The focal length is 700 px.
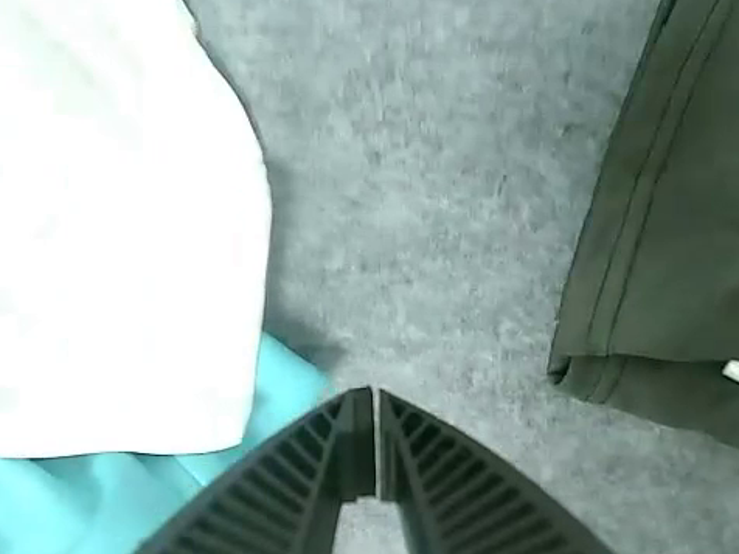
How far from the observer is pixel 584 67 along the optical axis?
0.247 m

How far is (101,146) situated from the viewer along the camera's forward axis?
0.233 m

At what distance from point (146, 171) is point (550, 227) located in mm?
141

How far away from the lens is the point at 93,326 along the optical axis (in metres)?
0.236

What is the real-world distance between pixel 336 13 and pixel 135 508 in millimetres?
178

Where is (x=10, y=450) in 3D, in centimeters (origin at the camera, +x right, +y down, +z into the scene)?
(-11.2, 5.4, 22.6)

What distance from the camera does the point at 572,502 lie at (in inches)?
10.04

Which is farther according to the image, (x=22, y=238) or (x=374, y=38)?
(x=374, y=38)

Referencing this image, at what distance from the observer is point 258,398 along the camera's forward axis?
9.53 inches

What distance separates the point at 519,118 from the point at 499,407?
106mm

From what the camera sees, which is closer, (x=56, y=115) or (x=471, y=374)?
(x=56, y=115)

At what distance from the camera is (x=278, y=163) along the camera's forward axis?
0.259 m

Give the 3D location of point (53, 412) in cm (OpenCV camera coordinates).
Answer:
(-10.1, 4.3, 23.2)

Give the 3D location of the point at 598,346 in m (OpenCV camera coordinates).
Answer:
(0.080, 0.024, 0.241)

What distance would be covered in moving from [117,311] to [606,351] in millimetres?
166

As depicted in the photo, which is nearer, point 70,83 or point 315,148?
point 70,83

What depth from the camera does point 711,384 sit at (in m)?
0.239

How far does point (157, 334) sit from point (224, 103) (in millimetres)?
84

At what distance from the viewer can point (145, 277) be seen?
0.238m

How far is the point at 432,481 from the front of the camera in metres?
0.105

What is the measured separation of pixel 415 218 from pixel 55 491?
0.147 meters
